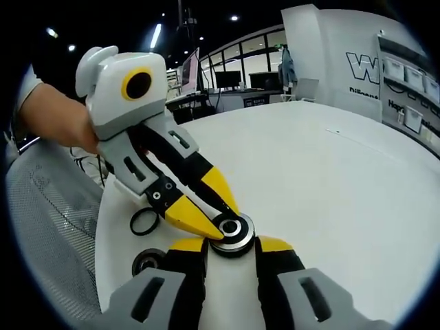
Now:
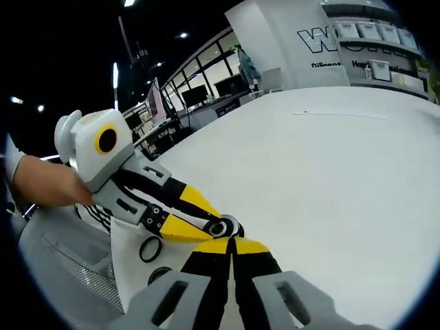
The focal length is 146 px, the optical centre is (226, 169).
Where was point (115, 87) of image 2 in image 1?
[151, 46]
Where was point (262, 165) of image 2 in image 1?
[288, 169]
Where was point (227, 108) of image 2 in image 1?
[255, 101]
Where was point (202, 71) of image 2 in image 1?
[241, 58]
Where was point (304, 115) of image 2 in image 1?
[333, 133]
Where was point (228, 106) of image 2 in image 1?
[257, 99]
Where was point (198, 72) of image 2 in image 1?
[237, 58]
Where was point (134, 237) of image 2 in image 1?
[129, 202]
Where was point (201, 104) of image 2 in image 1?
[231, 89]
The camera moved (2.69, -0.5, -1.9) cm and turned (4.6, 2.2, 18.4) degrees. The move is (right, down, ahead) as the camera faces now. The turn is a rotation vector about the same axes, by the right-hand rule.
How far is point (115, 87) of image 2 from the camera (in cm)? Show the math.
Match in image 1: (151, 46)
Lens distortion: too large to triangulate
Estimated depth ≈ 229.8 cm
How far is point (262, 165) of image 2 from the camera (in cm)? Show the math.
Match in image 1: (288, 169)
Lens distortion: too large to triangulate
Estimated depth ≈ 23.5 cm
